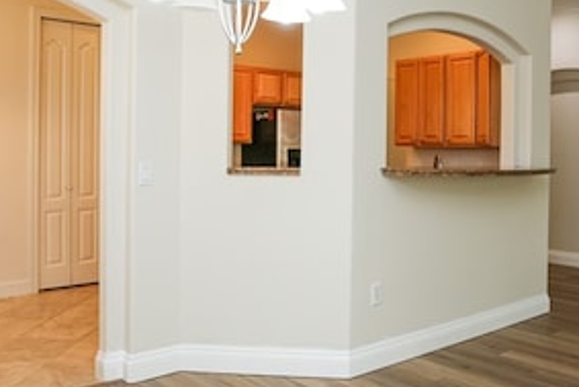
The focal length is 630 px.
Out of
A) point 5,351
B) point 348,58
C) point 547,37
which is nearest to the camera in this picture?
point 348,58

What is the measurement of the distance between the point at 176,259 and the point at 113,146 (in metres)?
0.77

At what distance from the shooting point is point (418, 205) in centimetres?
417

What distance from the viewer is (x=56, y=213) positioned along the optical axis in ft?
20.1

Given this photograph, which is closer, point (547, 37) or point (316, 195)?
point (316, 195)

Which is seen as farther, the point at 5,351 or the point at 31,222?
the point at 31,222

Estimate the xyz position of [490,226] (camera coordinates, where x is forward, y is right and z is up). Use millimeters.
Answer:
(4714, 1519, -242)

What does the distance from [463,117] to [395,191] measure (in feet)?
9.93

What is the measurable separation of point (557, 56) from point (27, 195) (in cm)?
594

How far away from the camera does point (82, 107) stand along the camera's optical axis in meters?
6.19

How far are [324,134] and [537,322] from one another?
260 centimetres

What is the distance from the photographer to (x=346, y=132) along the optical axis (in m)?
3.71

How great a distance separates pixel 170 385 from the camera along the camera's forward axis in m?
3.67

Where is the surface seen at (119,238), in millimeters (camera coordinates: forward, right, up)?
(3762, -984, -257)

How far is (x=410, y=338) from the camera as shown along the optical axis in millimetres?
4159

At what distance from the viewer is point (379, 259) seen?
3934mm

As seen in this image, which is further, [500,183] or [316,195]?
[500,183]

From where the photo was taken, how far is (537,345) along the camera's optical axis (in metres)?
4.45

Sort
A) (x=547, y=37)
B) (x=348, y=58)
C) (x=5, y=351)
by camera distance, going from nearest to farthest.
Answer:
(x=348, y=58) < (x=5, y=351) < (x=547, y=37)

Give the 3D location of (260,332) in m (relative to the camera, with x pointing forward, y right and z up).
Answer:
(3.87, -0.16, -0.83)

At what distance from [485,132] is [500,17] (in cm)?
206

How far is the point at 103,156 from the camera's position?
3.75 metres

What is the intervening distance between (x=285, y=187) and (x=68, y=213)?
10.5 ft
